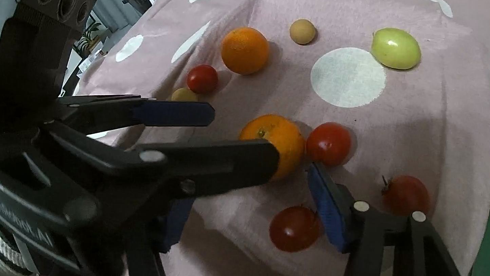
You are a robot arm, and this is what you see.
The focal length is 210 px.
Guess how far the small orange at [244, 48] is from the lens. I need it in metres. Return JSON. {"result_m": 0.177}
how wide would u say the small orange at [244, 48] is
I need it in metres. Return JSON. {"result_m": 0.044}
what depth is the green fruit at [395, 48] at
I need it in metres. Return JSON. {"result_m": 0.137}
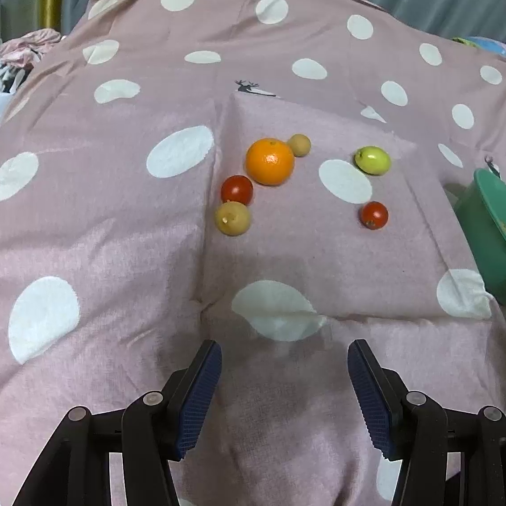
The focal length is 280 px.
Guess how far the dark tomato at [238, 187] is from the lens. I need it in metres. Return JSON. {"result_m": 0.215}
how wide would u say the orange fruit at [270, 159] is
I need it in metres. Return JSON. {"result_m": 0.045}
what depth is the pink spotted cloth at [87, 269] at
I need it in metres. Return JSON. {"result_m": 0.161}
